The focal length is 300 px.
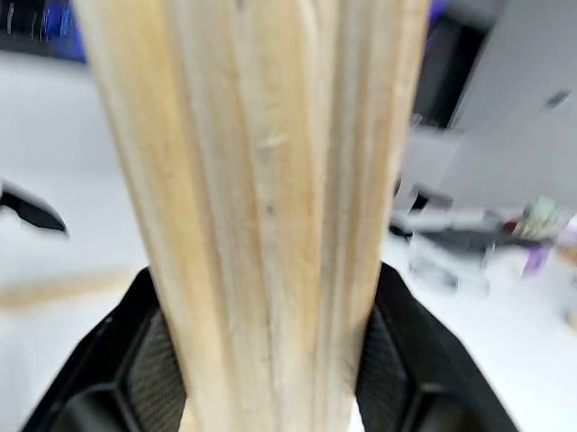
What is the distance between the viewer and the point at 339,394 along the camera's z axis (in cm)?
7.4

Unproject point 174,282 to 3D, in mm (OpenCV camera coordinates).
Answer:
(-23, 13, 59)

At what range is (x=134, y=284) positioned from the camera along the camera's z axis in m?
0.068

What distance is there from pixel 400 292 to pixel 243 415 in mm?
51

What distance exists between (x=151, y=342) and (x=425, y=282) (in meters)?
0.674

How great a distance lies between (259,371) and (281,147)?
5.1 centimetres

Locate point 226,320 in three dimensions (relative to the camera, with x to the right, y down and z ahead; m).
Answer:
(-0.013, 0.022, 0.062)

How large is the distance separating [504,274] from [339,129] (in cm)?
89.4

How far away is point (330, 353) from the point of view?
6.7cm

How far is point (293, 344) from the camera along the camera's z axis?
0.065m

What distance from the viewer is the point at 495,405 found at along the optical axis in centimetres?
4.8

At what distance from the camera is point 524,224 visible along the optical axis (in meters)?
0.897

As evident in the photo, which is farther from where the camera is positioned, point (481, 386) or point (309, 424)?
point (309, 424)

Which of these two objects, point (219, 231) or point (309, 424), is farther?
point (309, 424)

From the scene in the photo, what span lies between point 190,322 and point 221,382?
0.77 inches

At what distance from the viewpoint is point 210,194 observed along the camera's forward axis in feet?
0.176

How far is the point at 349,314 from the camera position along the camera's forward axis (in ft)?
0.209

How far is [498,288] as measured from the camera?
2.244 feet

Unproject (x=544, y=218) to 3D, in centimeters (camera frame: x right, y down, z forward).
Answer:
(72.9, 1.0, 87.4)
